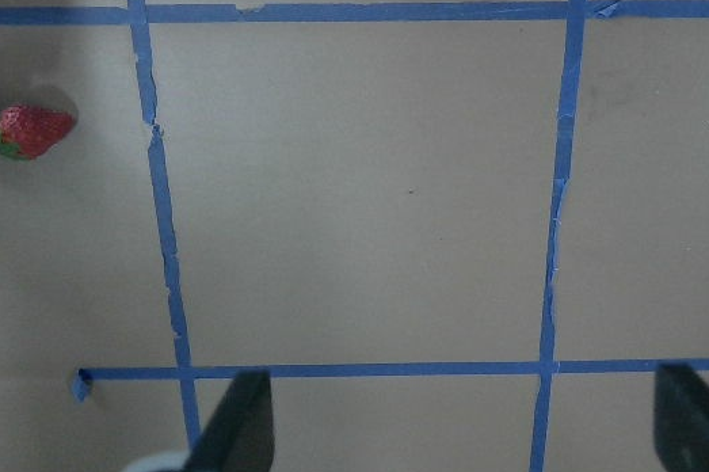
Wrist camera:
Compared with the jaws, the strawberry located at column 27, row 132 is off to the left.
Measured along the approach axis, the fingertips are short of the strawberry located at column 27, row 132 by 184 mm.
